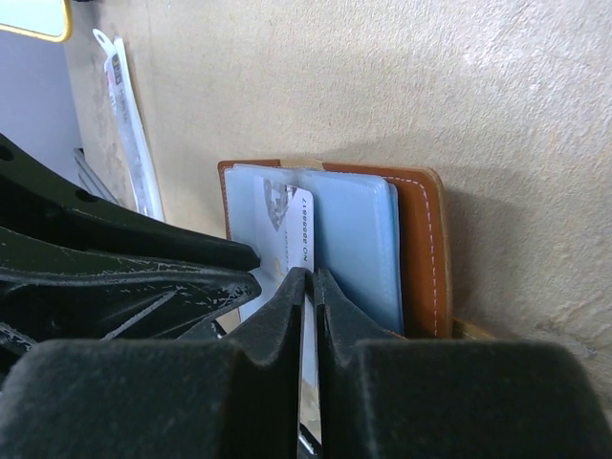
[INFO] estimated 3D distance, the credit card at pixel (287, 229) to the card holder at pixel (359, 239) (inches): 1.8
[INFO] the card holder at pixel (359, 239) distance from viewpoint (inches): 4.5
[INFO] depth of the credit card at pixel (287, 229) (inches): 6.1
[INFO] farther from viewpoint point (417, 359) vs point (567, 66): point (567, 66)
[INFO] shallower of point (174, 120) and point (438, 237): point (438, 237)
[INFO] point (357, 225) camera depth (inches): 4.5
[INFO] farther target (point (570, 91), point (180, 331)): point (180, 331)
